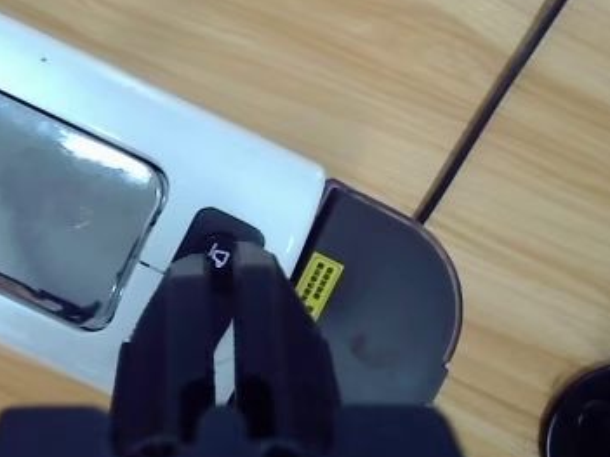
The straight-line distance between the black button near (214, 240) and point (138, 188) is 2.5 centimetres.
The estimated distance from point (287, 70) to point (541, 37) is 16.7 centimetres.
The range from the camera to the black button near (214, 240) is 13.4 centimetres.
Of the two, point (541, 37) and point (82, 101), the one nearest the camera is point (82, 101).
The range from the camera to point (322, 68) is 36.5 centimetres.
